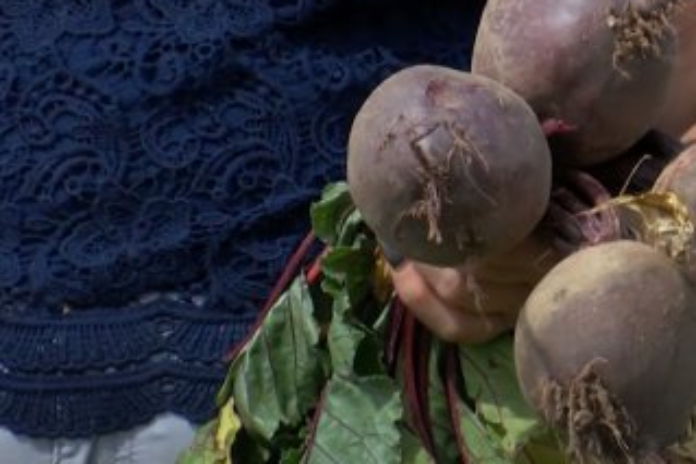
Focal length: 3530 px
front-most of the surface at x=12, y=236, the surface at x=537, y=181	surface at x=537, y=181
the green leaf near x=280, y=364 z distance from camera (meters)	1.59
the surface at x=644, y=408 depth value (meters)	1.44
